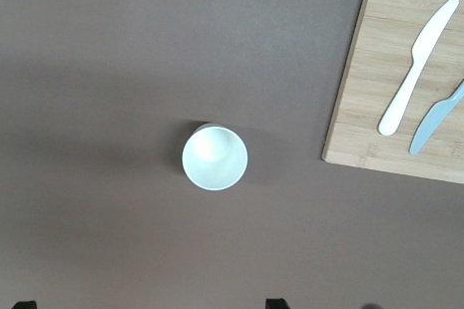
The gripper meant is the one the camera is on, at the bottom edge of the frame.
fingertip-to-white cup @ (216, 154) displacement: right by 3 in; up by 1 in; forward by 14 in
